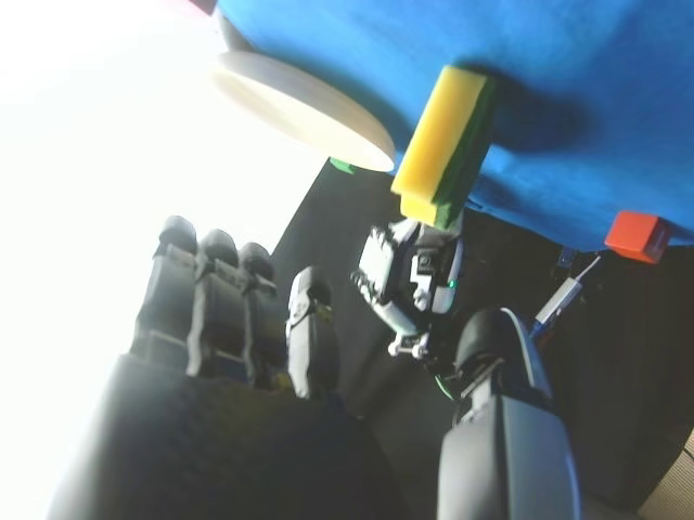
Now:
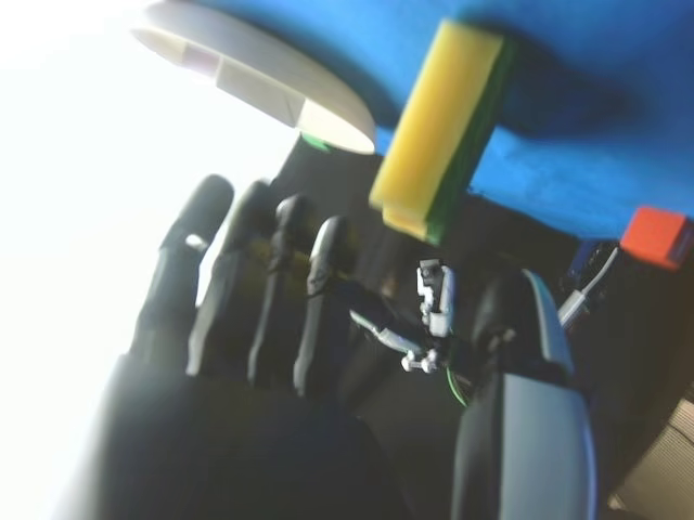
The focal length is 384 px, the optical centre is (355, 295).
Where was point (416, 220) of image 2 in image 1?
[426, 202]
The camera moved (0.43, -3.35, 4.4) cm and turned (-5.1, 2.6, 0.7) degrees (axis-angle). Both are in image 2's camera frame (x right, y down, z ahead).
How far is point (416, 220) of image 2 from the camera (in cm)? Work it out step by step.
Same point in image 1: (426, 202)
Lens distortion: small
Without the rotation = (426, 202) rotated by (5.1, -2.6, -0.7) degrees = (408, 165)
Disparity in y = 165 - 220 = -55 px
Pixels from centre = 165 - 295 = -130 px
Depth = (focal length × move down - pixels from centre × move ahead) / disparity = (384 × (-3.35) - (-130) × 4.4) / (-55) = (-1286.4 - (-572)) / (-55) = -714.4 / (-55) = 13.0 cm
